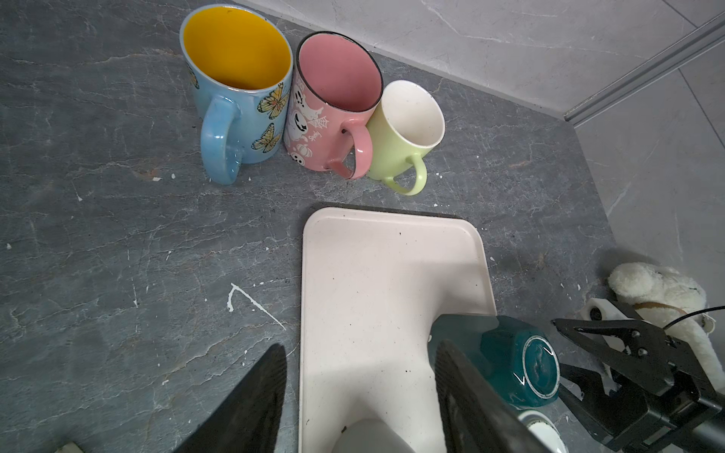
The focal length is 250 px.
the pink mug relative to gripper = left by 3.1 centimeters / up by 7.2 centimeters / forward by 27.1 centimeters
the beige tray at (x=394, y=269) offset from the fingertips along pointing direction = 19.9 centimeters
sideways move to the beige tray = right by 4.1 centimeters
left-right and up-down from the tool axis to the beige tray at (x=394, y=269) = right by 4.1 centimeters / down by 11.6 centimeters
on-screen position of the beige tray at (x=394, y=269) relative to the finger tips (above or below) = above
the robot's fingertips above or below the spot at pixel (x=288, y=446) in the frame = above
